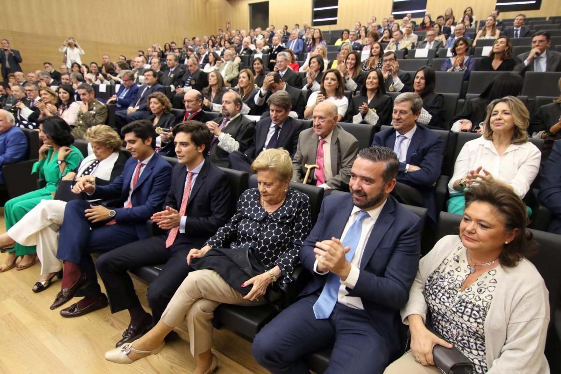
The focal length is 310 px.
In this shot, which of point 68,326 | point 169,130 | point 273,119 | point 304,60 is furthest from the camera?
point 304,60

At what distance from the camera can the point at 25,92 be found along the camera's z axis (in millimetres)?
4750

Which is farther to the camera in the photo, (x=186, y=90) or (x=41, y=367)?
(x=186, y=90)

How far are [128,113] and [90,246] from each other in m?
2.52

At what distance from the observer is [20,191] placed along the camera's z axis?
9.07ft

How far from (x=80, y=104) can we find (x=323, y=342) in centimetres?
416

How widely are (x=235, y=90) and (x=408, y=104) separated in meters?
2.52

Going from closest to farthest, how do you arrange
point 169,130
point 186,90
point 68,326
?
1. point 68,326
2. point 169,130
3. point 186,90

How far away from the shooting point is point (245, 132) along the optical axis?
8.89 ft

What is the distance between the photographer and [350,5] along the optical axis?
1034cm

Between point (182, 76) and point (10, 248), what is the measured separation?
12.9ft

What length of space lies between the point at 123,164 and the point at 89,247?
2.10 feet

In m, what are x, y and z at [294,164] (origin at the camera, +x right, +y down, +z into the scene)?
(0.10, -0.16, 2.22)

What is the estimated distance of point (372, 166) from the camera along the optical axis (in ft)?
3.83

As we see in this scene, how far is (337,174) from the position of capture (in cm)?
208

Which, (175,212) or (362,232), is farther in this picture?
(175,212)

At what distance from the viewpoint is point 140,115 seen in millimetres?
3742

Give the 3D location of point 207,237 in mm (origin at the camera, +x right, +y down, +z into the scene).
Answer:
(-405, 282, 1741)

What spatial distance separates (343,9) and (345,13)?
13cm

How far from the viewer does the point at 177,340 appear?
1.60 metres

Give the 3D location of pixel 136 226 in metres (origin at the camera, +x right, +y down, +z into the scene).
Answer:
(-0.87, 0.24, 1.89)

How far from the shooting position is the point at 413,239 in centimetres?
115

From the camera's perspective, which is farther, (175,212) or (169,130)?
(169,130)
